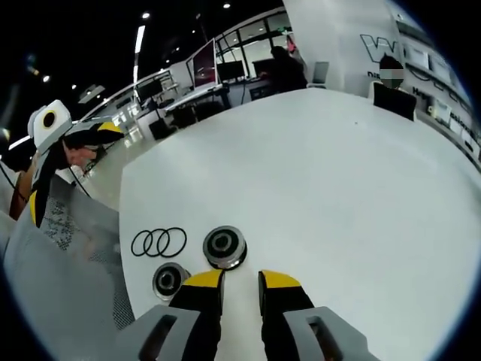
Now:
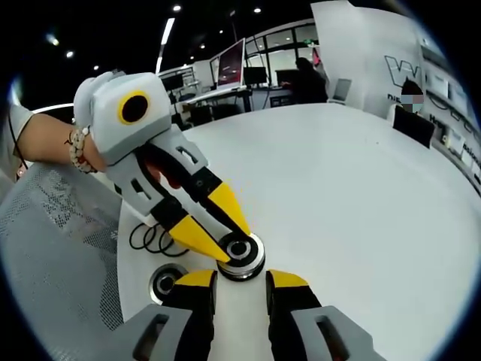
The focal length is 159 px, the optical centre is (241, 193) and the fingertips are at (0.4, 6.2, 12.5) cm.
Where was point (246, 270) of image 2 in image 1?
[230, 260]
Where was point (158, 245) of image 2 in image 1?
[156, 249]
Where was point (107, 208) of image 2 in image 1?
[106, 223]
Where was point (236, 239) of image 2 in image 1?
[219, 233]
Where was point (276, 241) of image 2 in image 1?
[258, 234]
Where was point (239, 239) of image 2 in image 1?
[222, 233]
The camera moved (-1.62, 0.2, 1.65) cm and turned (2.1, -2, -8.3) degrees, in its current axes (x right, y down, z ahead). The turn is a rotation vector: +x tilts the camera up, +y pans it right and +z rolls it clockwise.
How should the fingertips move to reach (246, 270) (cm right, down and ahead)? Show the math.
Same point in image 1: (230, 260)
Lens distortion: too large to triangulate
Estimated depth: about 11.1 cm
Right of the camera: about 0.4 cm
Down from the camera: about 5.9 cm
Offset = (right, down, depth) - fingertips = (0.4, 5.9, 11.1) - (0.4, 6.2, 12.5) = (0.0, -0.3, -1.4) cm
Would the fingertips close on that exact spot? yes
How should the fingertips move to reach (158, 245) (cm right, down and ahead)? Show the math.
Same point in image 1: (156, 249)
Lens distortion: too large to triangulate
Estimated depth: about 15.8 cm
Right of the camera: about -9.6 cm
Down from the camera: about 6.0 cm
Offset = (right, down, depth) - fingertips = (-9.6, 6.0, 15.8) - (0.4, 6.2, 12.5) = (-10.0, -0.2, 3.3) cm
Would the fingertips close on that exact spot? no
